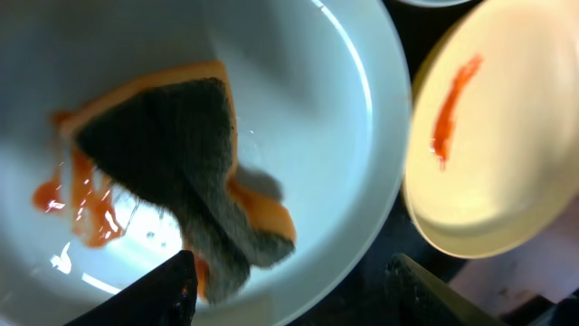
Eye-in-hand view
I'd like to know which is nearer the camera: point x=520, y=290 or point x=73, y=254.

point x=73, y=254

How far is point x=439, y=309 from where the picture was taken, in millimeters? Leave out the unit.

65

Please tell me the depth of point x=404, y=175 as seen from the camera. Report lengths in millimeters. Leave out the unit.

175

Of the two, point x=98, y=96 and point x=415, y=27, which is closest to the camera?

point x=98, y=96

Give me the depth of point x=441, y=91. Report lengths in millimeters. Leave out the unit.

174

What is the Euclidean distance between point x=415, y=27 and point x=441, y=91, in millimeters? Leave out the unit.

41

